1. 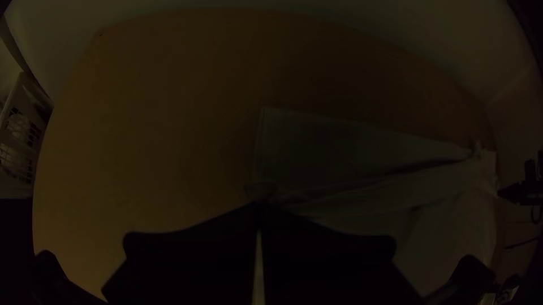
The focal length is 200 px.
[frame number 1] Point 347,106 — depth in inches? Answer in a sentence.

Point 347,106 sits 7.8 in from the camera.

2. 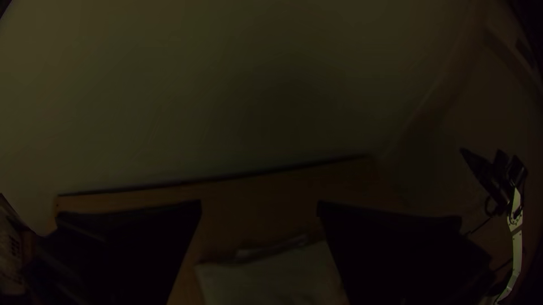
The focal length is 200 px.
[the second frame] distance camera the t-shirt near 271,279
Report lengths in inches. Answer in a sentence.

The photo places the t-shirt near 271,279 at a depth of 14.5 in.

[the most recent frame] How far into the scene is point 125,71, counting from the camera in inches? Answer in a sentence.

Measured from the camera, point 125,71 is 9.4 in away.

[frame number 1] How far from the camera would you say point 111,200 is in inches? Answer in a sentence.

Along the camera's viewing axis, point 111,200 is 5.4 in out.

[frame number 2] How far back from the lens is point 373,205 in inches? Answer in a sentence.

Point 373,205 lies at roughly 24.5 in from the camera.

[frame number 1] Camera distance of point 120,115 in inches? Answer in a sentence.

From the look of it, point 120,115 is 6.5 in from the camera.

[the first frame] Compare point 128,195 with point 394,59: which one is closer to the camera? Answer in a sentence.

Between point 128,195 and point 394,59, the one more in the foreground is point 128,195.

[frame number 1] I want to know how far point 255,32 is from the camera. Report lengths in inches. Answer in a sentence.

From where the picture was taken, point 255,32 is about 8.9 in away.

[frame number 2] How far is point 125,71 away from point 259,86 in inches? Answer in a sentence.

From point 125,71 to point 259,86 it is 9.9 in.

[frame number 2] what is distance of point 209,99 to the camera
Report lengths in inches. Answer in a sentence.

Point 209,99 is at a depth of 13.8 in.

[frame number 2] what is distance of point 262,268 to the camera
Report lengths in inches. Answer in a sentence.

The depth of point 262,268 is 15.0 in.

